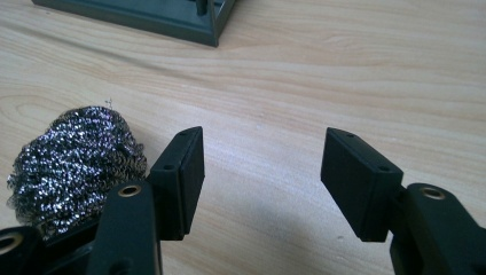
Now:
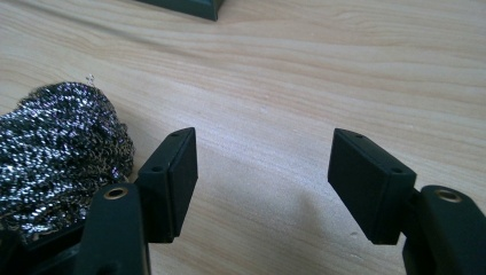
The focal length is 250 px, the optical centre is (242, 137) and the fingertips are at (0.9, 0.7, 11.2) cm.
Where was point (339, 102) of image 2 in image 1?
[328, 118]
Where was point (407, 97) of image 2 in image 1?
[390, 113]
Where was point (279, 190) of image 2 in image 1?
[272, 199]
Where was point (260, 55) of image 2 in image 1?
[256, 77]
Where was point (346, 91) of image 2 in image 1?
[334, 108]
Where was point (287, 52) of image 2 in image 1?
[280, 73]
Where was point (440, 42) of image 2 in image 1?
[422, 62]
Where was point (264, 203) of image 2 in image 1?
[258, 210]
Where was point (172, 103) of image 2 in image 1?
[177, 122]
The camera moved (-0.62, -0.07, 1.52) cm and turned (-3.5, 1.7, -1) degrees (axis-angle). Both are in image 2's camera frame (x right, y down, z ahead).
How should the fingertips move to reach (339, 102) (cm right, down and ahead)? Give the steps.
Same point in image 1: (328, 118)
Lens distortion: small
With the camera's turn undone = (328, 118) rotated by (3.5, -1.7, 1) degrees = (321, 104)
Parallax in x = 321 - 339 = -18 px
Pixels from centre = 321 - 242 = 79 px
Depth = (focal length × move right - pixels from centre × move ahead) / parallax = (250 × (-0.62) - 79 × 1.52) / (-18) = (-155 - 120.08) / (-18) = -275.08 / (-18) = 15.3 cm
Right of the camera = (x - centre x) × depth / focal length = (339 - 242) × 15.3 / 250 = 5.9 cm
Down from the camera = (y - centre y) × depth / focal length = (102 - 137) × 15.3 / 250 = -2.1 cm
From the fingertips = (right, down, depth) - fingertips = (5.9, -2.1, 15.3) - (0.9, 0.7, 11.2) = (5.0, -2.8, 4.1) cm
Between the fingers? no
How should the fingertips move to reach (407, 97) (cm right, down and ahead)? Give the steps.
Same point in image 1: (390, 113)
Lens distortion: small
With the camera's turn undone = (390, 113) rotated by (3.5, -1.7, 1) degrees = (382, 101)
Parallax in x = 382 - 407 = -25 px
Pixels from centre = 382 - 242 = 140 px
Depth = (focal length × move right - pixels from centre × move ahead) / parallax = (250 × (-0.62) - 140 × 1.52) / (-25) = (-155 - 212.8) / (-25) = -367.8 / (-25) = 14.7 cm
Right of the camera = (x - centre x) × depth / focal length = (407 - 242) × 14.7 / 250 = 9.7 cm
Down from the camera = (y - centre y) × depth / focal length = (97 - 137) × 14.7 / 250 = -2.4 cm
From the fingertips = (right, down, depth) - fingertips = (9.7, -2.4, 14.7) - (0.9, 0.7, 11.2) = (8.8, -3.1, 3.5) cm
Between the fingers? no
